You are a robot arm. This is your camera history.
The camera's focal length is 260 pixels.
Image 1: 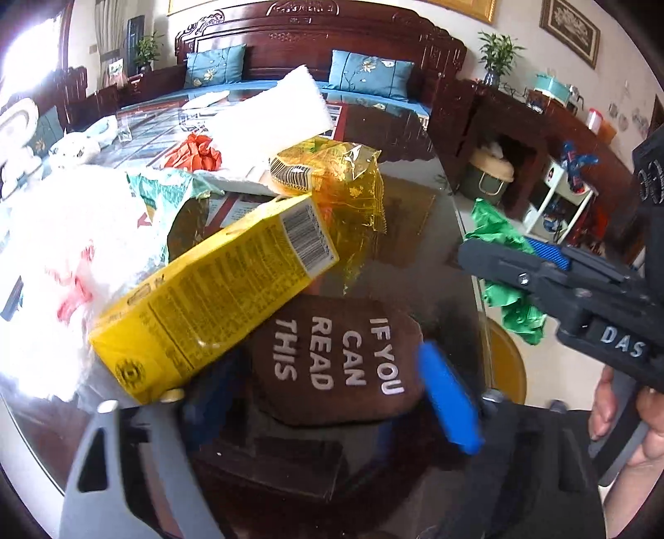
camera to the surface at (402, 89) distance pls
About 46.3 inches
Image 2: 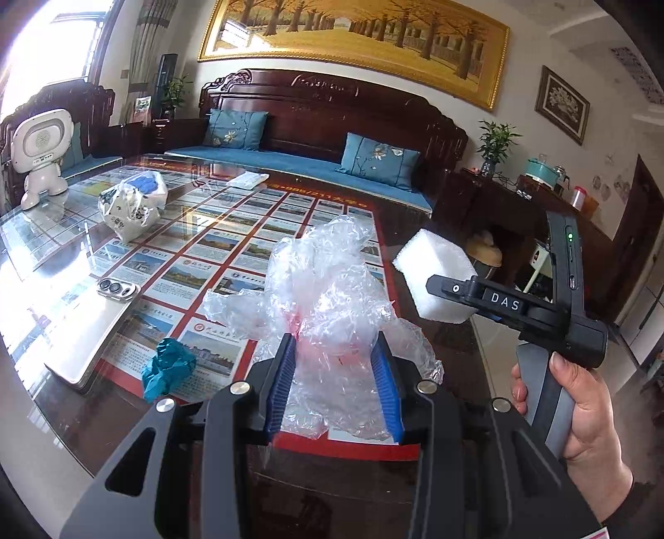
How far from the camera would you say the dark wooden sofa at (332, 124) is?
About 63.3 inches
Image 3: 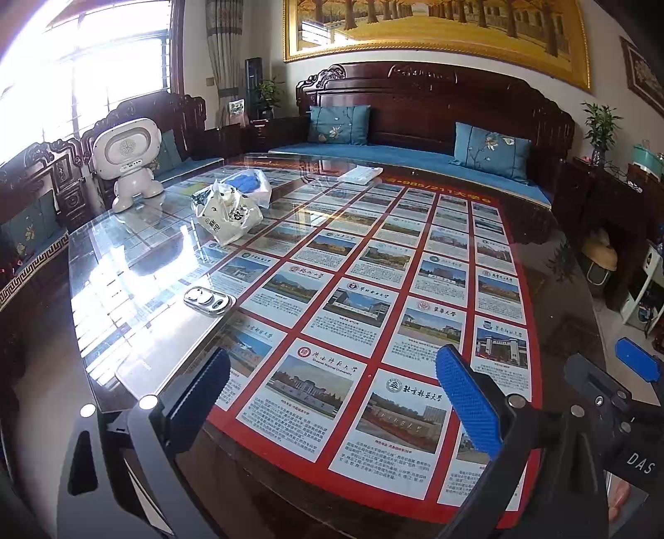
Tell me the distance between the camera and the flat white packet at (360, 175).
About 25.3 inches
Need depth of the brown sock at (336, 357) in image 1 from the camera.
About 4.6 inches
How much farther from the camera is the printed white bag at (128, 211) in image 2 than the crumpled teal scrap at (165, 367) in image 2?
About 6.2 inches
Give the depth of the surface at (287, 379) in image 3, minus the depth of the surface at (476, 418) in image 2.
5.6 inches
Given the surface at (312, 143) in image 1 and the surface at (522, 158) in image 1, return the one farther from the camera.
The surface at (522, 158) in image 1
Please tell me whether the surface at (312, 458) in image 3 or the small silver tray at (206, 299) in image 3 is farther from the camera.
The small silver tray at (206, 299) in image 3
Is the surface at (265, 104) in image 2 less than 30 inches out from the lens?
Nope
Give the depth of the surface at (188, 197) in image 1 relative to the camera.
About 5.1 inches
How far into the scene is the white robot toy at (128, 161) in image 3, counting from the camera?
About 22.7 inches
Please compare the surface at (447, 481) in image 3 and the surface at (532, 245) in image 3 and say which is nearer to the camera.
The surface at (447, 481) in image 3
